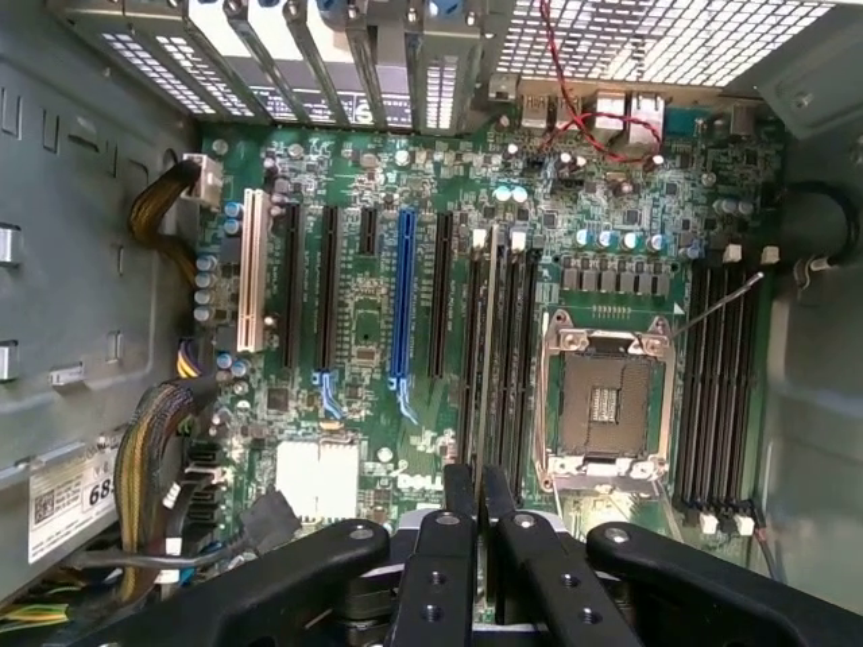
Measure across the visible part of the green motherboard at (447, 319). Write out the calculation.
Actual span ≈ 25.8 cm
Endpoints: (202, 305), (671, 332)
Span in the image = √((671 - 202)² + (332 - 305)²) = 470 px
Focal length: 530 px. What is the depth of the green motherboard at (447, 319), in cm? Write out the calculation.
Depth = focal length · actual span / span in the image = 530 · 25.8 / 470 = 29.1 cm
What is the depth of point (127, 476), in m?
0.211
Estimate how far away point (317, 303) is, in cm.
29.0
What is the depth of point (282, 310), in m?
0.281
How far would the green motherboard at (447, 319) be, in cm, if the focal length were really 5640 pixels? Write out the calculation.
Depth = focal length · actual span / span in the image = 5640 · 25.8 / 470 = 309.6 cm
